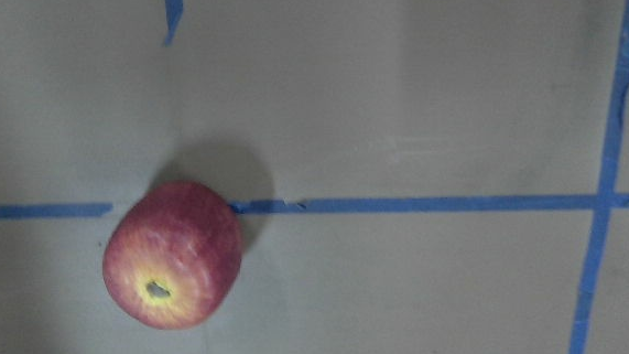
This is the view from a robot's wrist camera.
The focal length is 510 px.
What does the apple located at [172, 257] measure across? About 6.9 centimetres
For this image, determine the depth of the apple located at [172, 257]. About 26.4 centimetres
